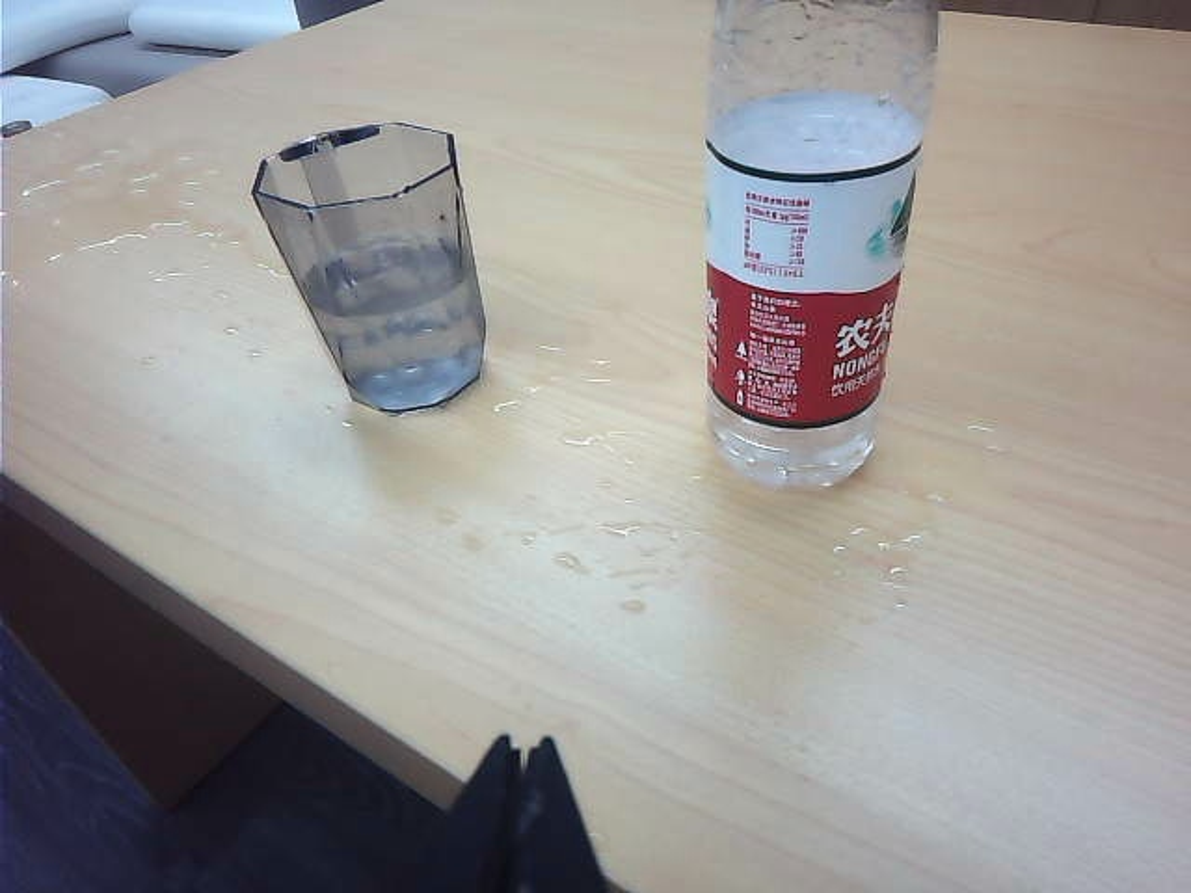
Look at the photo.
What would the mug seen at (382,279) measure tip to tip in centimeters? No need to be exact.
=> 12 cm
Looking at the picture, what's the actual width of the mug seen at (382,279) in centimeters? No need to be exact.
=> 7 cm
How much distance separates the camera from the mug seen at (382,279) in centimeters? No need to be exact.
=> 33 cm
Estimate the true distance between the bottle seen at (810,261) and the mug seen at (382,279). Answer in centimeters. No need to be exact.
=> 17 cm
